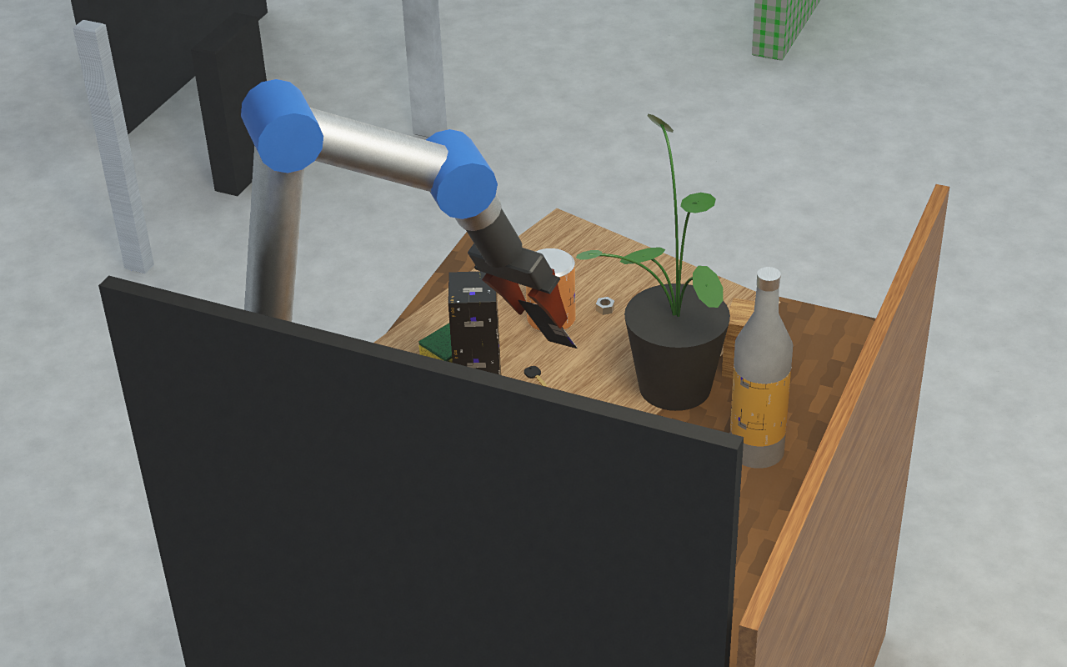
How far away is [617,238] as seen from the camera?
2.79 m

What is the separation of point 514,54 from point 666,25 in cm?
44.5

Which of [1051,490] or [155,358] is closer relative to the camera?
[155,358]

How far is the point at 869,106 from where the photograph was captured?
4.42 m

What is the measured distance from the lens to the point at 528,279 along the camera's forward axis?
81.80 inches

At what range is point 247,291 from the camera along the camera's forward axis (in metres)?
2.00

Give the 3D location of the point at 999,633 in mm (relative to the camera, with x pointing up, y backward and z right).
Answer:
(-523, -3008, 814)

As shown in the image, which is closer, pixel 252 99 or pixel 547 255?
pixel 252 99

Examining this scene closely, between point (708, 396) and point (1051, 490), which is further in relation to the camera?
point (1051, 490)

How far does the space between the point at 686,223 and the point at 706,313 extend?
0.17 metres

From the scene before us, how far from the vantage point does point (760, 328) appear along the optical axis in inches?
87.77

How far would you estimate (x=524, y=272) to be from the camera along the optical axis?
206.7cm

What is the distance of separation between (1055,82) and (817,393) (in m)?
2.34

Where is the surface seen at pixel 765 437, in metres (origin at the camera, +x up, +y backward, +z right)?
(-0.140, -2.320, 0.313)

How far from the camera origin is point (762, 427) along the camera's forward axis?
230.8cm

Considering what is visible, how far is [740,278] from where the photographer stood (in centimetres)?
384.7

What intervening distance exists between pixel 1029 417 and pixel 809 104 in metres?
1.27
